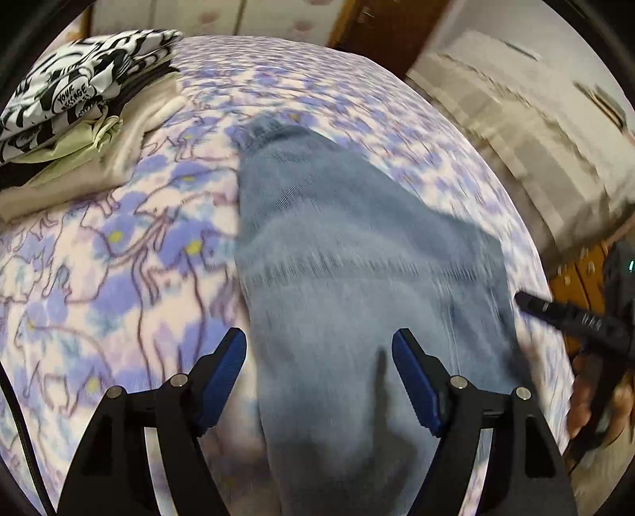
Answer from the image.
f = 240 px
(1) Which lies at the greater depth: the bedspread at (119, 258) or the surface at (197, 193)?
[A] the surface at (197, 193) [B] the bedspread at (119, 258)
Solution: A
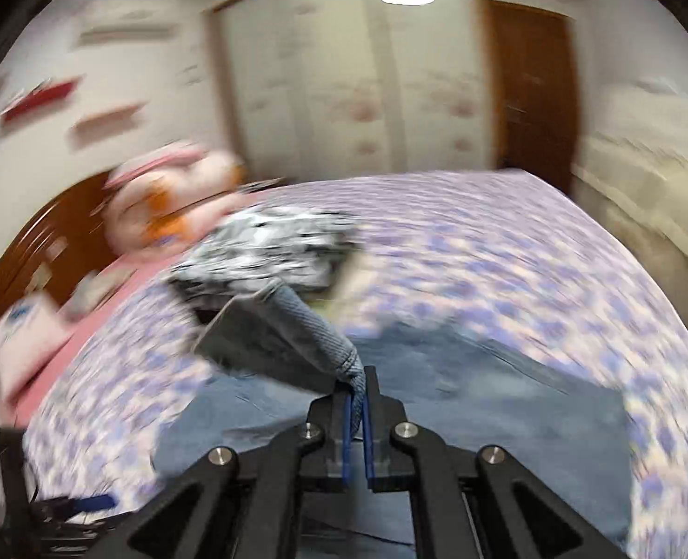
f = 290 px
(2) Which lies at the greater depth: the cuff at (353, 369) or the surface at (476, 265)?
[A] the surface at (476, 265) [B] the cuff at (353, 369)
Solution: A
